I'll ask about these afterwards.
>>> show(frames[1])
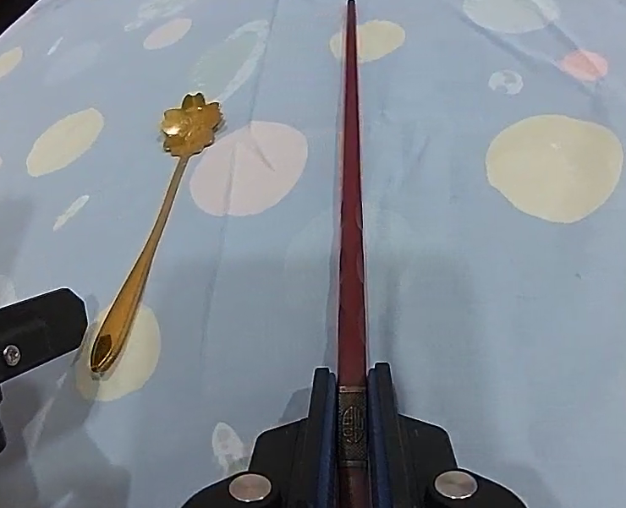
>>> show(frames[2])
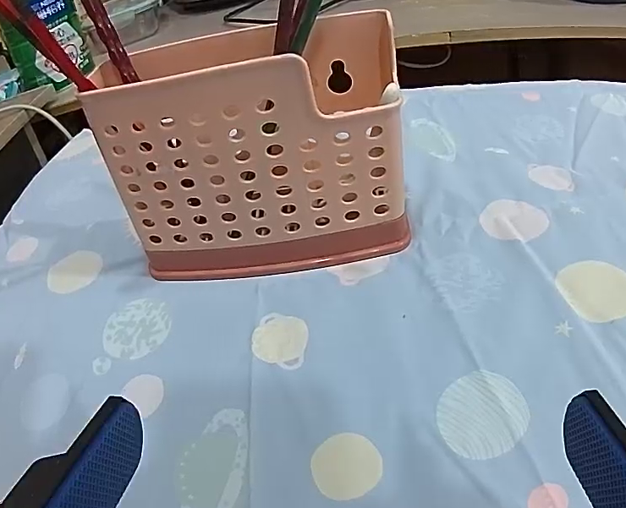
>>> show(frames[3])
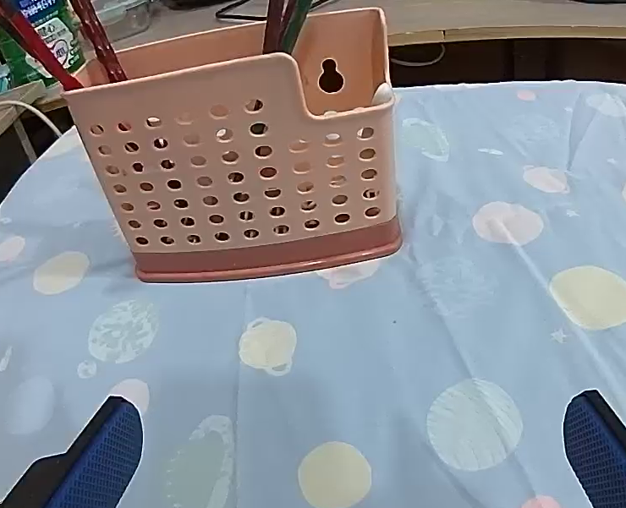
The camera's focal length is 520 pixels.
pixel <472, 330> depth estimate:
276 mm
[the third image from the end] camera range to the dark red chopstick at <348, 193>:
162 mm
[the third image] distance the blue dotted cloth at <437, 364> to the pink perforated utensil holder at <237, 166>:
153 mm
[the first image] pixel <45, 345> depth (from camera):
133 mm
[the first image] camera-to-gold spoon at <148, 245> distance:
178 mm
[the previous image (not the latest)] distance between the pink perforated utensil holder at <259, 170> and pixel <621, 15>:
610 mm
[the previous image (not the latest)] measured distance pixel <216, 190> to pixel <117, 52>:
114 mm
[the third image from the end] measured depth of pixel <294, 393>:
132 mm
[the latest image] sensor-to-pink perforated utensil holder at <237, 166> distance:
289 mm
